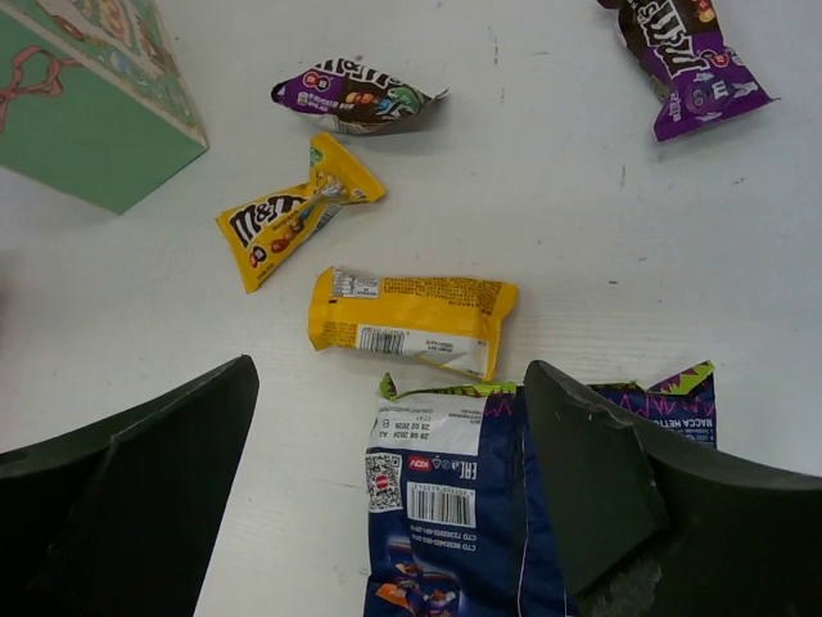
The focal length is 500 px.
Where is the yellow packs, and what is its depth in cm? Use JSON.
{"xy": [289, 219], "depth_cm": 34.9}
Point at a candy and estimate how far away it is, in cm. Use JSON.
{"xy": [357, 97], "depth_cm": 35.0}
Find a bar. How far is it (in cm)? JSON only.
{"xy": [687, 58], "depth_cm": 29.2}
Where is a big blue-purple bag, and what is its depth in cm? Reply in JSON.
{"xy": [475, 516], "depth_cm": 24.6}
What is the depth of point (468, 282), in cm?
31.0
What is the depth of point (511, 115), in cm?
34.8
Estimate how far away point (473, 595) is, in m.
0.244
